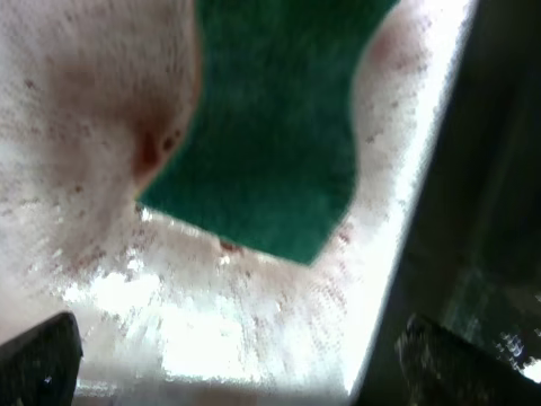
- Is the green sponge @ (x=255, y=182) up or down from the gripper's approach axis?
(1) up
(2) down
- (1)
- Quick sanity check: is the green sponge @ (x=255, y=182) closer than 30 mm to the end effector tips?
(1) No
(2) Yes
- (1)
